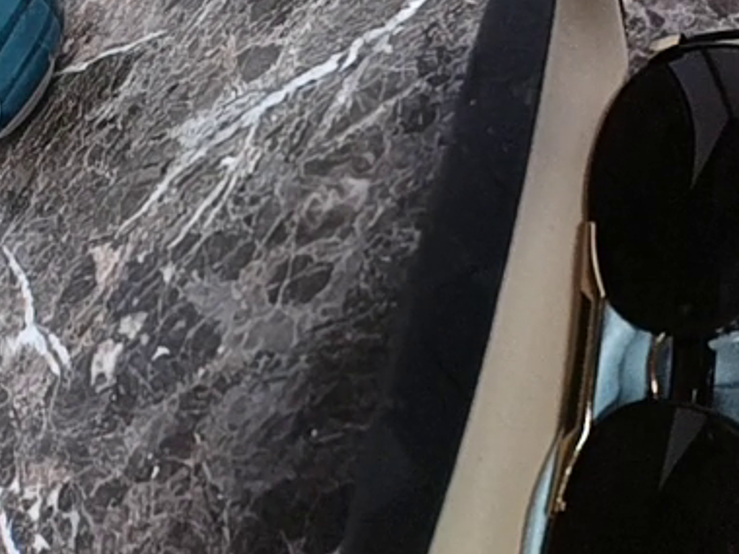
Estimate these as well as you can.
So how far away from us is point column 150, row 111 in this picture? I'd estimate 0.228 meters.
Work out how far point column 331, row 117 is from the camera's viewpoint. Roughly 0.195 meters from the viewpoint.
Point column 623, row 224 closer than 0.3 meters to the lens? yes
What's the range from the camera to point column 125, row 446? Point column 125, row 446 sits about 0.182 meters away.
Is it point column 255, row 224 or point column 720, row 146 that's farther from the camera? The farther one is point column 255, row 224.
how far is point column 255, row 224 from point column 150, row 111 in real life 0.074 meters
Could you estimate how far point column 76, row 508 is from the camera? Its depth is about 0.181 meters.
